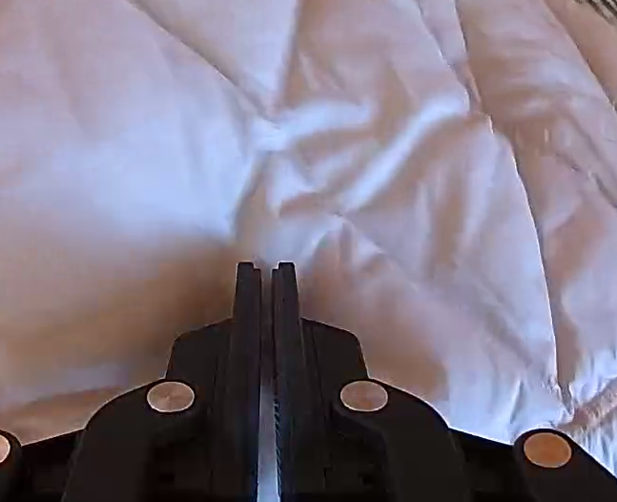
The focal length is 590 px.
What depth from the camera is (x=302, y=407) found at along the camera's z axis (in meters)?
0.084

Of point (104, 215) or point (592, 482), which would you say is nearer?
point (592, 482)

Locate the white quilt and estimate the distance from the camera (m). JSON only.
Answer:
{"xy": [38, 148], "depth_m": 0.135}

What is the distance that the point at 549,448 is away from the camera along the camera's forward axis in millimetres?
71

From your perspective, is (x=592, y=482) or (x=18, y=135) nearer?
(x=592, y=482)

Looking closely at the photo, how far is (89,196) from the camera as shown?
13.6 centimetres

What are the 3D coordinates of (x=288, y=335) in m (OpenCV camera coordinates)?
(-0.003, 0.014, 0.099)

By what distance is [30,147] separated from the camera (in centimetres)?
13.5

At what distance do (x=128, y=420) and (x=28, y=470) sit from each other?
0.052ft

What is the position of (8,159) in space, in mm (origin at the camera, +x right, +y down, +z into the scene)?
(-75, -21, 131)

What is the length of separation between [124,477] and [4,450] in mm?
17

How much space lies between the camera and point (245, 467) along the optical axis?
7.3cm

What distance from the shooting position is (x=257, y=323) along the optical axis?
102 millimetres

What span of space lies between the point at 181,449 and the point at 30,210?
8.1 centimetres

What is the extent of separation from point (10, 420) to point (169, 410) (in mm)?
49

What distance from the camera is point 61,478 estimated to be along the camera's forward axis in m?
0.069

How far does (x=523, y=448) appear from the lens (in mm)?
72
